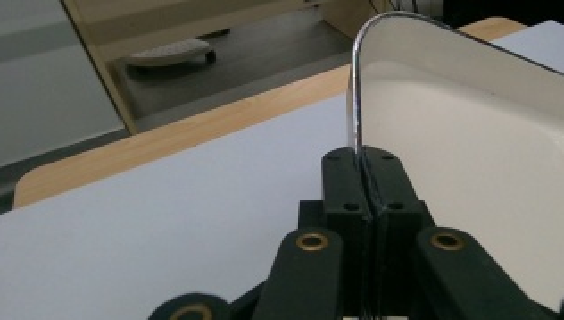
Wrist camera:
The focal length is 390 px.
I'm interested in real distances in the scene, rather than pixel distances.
- est. distance the spot at pixel column 104, row 179 to the spot at pixel column 457, row 245: 42.9 cm.
- measured depth of the spot at pixel column 231, row 281: 31.8 cm.
- the spot at pixel column 436, row 81 compared to the spot at pixel column 141, row 24, nearer: The spot at pixel column 436, row 81.
- depth reading for the spot at pixel column 141, row 199: 40.5 cm.
- the spot at pixel column 457, row 245 depth from viewpoint: 6.7 cm.
